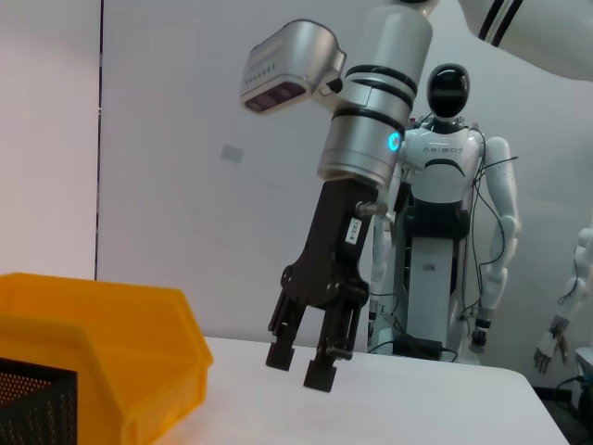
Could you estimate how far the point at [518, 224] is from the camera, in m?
2.15 m

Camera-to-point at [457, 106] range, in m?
2.06 m

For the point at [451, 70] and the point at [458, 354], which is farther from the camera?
the point at [458, 354]

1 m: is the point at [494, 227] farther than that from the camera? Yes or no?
yes

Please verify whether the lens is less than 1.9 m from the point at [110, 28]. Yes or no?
yes

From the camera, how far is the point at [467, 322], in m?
2.36 m

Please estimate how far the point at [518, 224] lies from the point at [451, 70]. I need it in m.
0.63 m

